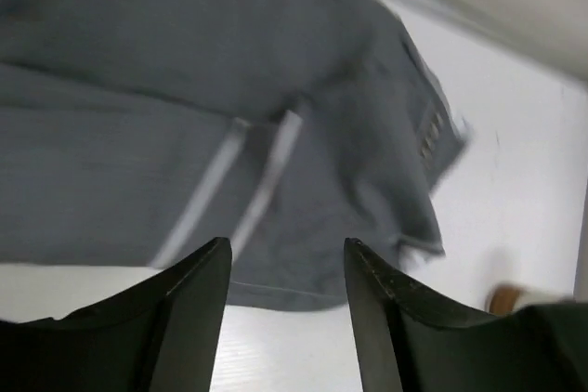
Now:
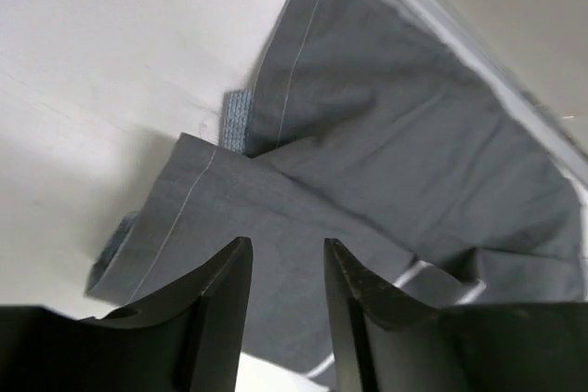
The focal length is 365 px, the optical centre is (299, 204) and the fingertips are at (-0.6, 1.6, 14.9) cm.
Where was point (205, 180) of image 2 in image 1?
out of view
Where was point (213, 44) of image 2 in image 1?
out of view
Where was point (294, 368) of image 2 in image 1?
[136, 263]
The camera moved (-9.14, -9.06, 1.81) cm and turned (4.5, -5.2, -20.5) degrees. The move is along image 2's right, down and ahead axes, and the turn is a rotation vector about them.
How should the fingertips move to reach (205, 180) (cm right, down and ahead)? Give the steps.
In image 1: out of view, so can't triangulate
Depth ≈ 22.6 cm
Right of the camera = (x - centre x) · depth / focal length = (205 - 299) · 22.6 / 365 = -5.8 cm
Down from the camera = (y - centre y) · depth / focal length = (180 - 204) · 22.6 / 365 = -1.5 cm
From the fingertips = (right, down, depth) - fingertips = (-5.8, -1.5, 22.6) - (-0.6, 1.6, 14.9) = (-5.2, -3.1, 7.7) cm
Between the fingers? no
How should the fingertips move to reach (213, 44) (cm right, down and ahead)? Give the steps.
In image 1: out of view, so can't triangulate
Depth ≈ 22.3 cm
Right of the camera = (x - centre x) · depth / focal length = (213 - 299) · 22.3 / 365 = -5.3 cm
Down from the camera = (y - centre y) · depth / focal length = (44 - 204) · 22.3 / 365 = -9.8 cm
From the fingertips = (right, down, depth) - fingertips = (-5.3, -9.8, 22.3) - (-0.6, 1.6, 14.9) = (-4.7, -11.4, 7.4) cm
Between the fingers? no
